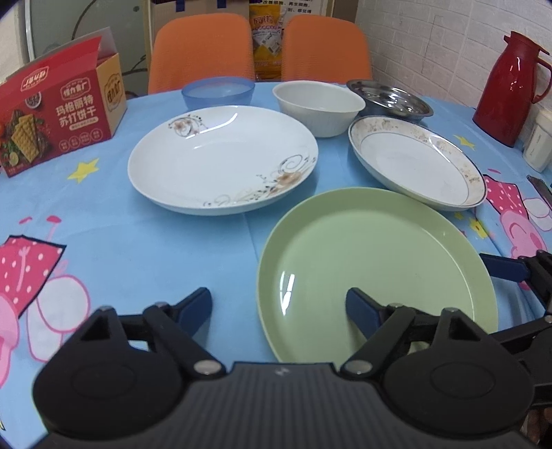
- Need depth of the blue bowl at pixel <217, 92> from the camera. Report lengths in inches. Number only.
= 13.0
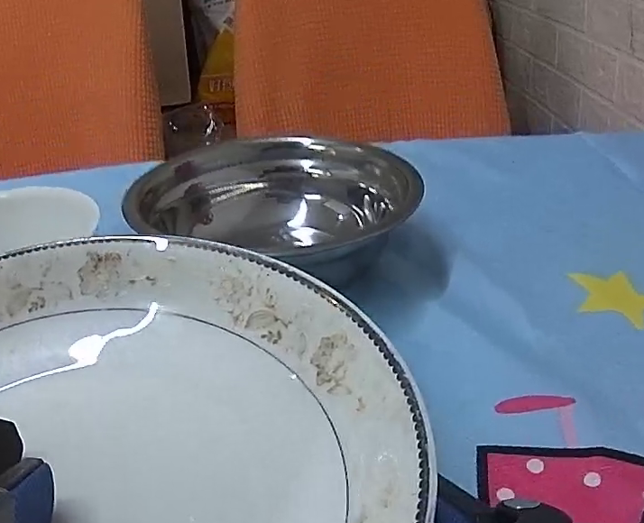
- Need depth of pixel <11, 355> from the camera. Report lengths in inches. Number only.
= 7.0
